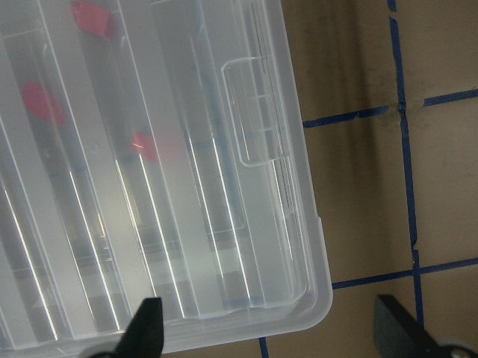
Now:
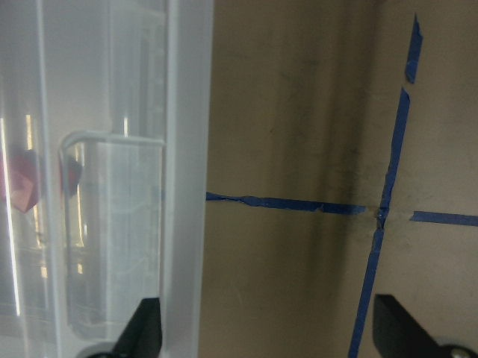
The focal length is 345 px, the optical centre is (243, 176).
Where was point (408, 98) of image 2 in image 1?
[395, 21]
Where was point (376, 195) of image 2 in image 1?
[393, 95]
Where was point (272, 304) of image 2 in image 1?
[343, 195]
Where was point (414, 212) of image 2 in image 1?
[424, 99]
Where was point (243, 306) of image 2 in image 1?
[323, 202]
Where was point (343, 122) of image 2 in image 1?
[356, 51]
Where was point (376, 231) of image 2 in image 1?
[401, 121]
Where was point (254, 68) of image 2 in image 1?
[286, 33]
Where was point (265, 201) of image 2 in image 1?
[318, 121]
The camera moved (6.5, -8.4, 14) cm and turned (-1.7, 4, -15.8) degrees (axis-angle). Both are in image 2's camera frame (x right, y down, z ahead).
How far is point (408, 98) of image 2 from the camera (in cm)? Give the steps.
Same point in image 1: (395, 21)
Lens distortion: small
With the camera's turn undone = (395, 21) rotated by (1.7, -4, 15.8) degrees = (406, 57)
Shift in y = 57 - 98 = -41 px
Pixels from centre = 57 - 176 = -119 px
Depth = (focal length * move down - pixels from centre * move ahead) / shift = (345 * (-8.4) - (-119) * 14) / (-41) = (-2898 - (-1666)) / (-41) = -1232 / (-41) = 30.0 cm
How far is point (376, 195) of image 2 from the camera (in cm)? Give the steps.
Same point in image 1: (393, 95)
Lens distortion: small
With the camera's turn undone = (393, 95) rotated by (1.7, -4, 15.8) degrees = (383, 127)
Shift in y = 127 - 195 = -68 px
Pixels from centre = 127 - 176 = -49 px
Depth = (focal length * move down - pixels from centre * move ahead) / shift = (345 * (-8.4) - (-49) * 14) / (-68) = (-2898 - (-686)) / (-68) = -2212 / (-68) = 32.5 cm
